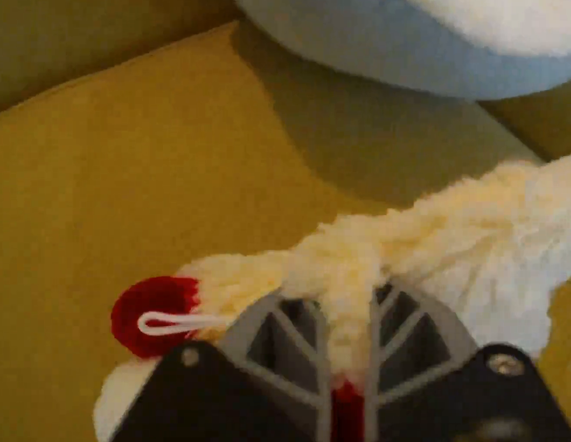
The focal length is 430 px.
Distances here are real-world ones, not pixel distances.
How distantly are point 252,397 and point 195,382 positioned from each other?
0.011 metres

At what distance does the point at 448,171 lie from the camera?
31.9cm

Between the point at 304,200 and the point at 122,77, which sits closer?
the point at 304,200

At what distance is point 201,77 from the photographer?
0.358 m

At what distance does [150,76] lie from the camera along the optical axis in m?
0.361

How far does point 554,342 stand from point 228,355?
25.3cm

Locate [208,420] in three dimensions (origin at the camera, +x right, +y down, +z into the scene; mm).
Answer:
(-13, 33, 72)

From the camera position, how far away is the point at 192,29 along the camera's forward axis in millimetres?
417

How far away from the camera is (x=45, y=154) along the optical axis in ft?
1.049

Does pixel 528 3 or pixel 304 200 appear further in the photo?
pixel 304 200

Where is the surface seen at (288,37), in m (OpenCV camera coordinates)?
(0.000, -0.126, 0.281)

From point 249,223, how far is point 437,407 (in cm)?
22.6

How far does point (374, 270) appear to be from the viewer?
0.364 ft

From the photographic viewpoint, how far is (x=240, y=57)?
0.368 m

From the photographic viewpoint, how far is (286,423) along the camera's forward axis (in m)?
0.070

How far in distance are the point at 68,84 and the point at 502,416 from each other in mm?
410

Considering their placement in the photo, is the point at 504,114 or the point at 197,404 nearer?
the point at 197,404

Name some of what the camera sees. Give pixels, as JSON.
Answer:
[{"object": "lamb", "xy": [456, 241]}]
